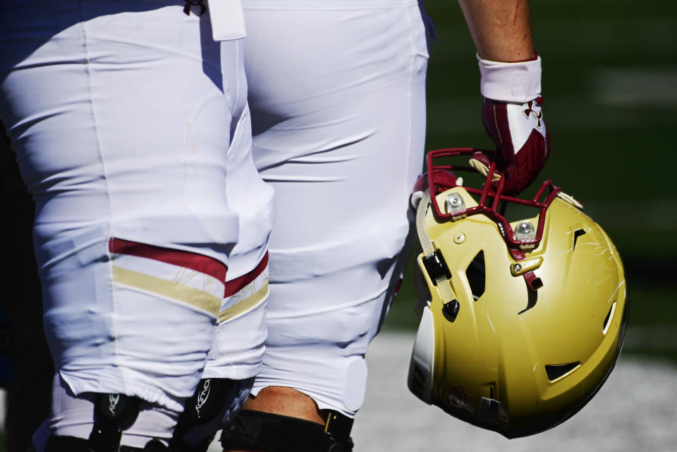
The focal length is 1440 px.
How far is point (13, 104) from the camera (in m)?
1.34
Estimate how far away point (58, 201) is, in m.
1.34
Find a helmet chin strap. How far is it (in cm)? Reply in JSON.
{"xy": [430, 246], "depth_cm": 166.9}
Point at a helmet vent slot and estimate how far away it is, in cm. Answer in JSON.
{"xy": [477, 275], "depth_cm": 168.6}
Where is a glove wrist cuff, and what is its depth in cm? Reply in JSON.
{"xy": [510, 80], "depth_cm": 169.2}
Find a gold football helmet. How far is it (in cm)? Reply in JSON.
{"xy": [512, 303], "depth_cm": 165.5}
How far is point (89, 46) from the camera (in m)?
1.33
